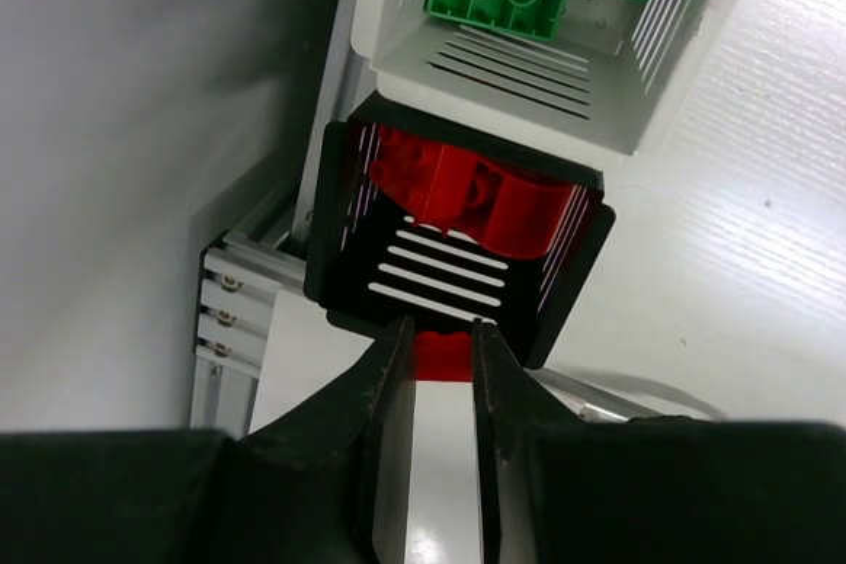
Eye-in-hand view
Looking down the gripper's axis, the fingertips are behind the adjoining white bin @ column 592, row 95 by 3 inches.
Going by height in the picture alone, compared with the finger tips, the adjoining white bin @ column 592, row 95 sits higher.
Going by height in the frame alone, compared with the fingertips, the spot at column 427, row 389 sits lower.
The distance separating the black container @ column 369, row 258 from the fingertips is 3 inches.
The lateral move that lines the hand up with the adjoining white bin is 2 inches to the right.
